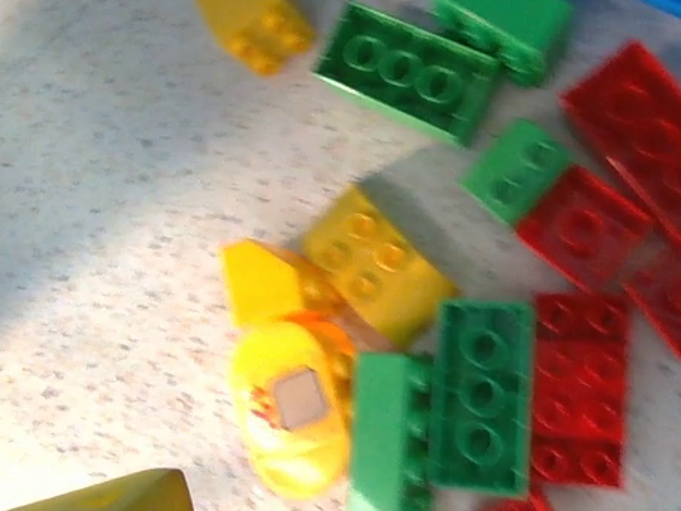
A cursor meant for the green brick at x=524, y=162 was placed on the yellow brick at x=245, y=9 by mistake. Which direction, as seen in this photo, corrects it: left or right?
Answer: Right
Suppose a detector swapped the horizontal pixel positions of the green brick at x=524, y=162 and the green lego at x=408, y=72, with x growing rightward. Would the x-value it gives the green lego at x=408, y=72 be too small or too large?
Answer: Too large
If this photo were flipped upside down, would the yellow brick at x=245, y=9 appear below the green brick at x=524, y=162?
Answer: Yes
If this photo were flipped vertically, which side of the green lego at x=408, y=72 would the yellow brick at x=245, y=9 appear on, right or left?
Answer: Left
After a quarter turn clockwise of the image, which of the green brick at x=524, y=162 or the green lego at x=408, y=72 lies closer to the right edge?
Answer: The green lego
